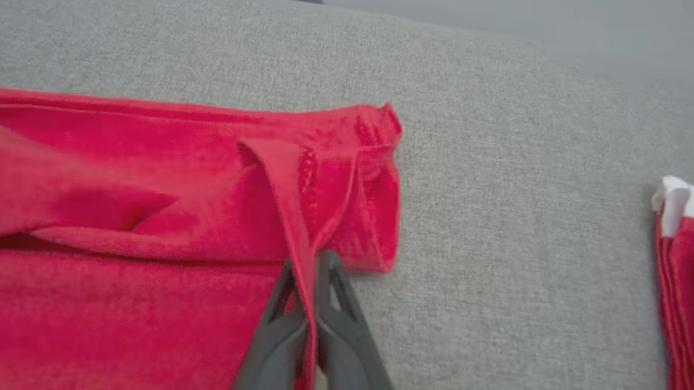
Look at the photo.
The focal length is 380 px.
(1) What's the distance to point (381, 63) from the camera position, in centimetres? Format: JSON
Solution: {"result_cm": 23.1}
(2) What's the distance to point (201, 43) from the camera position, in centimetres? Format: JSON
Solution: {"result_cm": 21.1}
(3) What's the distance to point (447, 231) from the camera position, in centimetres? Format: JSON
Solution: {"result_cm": 16.7}
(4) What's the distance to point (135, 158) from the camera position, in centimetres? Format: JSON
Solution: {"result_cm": 15.0}
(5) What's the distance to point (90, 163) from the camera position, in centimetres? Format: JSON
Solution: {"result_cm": 13.8}
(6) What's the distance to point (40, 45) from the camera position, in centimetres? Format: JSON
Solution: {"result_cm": 18.4}
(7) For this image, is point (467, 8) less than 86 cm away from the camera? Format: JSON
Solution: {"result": true}
